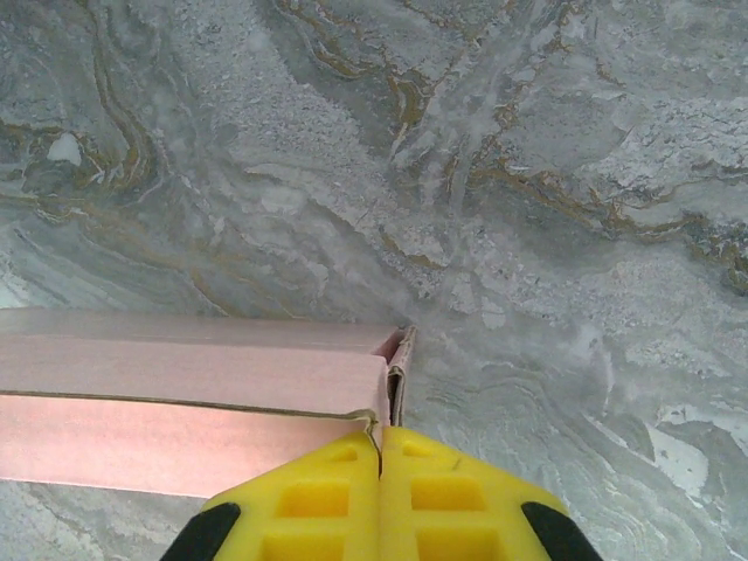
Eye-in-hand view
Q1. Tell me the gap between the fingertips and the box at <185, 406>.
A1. About 0.043 m.

